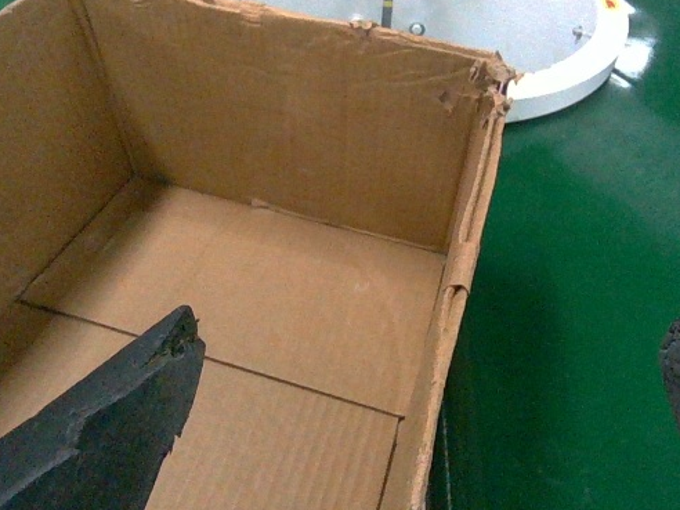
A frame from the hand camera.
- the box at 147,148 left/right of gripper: left
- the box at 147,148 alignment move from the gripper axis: left: 0.215 m, down: 0.126 m
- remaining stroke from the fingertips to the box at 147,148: 0.351 m
